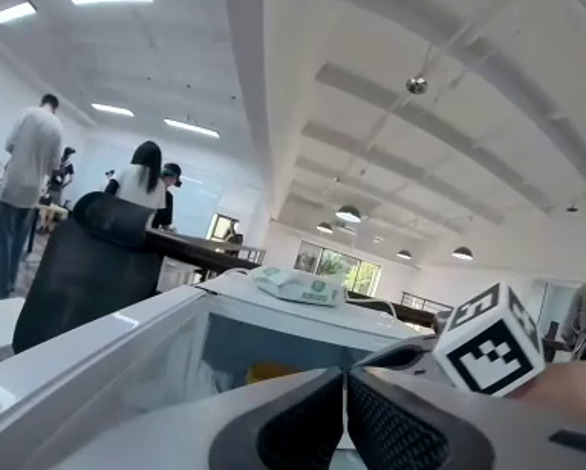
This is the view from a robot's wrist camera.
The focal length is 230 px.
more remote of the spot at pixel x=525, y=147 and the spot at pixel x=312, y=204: The spot at pixel x=312, y=204
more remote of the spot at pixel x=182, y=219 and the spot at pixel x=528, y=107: The spot at pixel x=182, y=219
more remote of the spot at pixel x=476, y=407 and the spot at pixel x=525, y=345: The spot at pixel x=525, y=345
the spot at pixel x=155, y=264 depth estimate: 0.79 meters
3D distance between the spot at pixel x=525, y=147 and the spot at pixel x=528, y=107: 1.06 meters
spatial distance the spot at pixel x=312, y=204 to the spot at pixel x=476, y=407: 6.28 meters
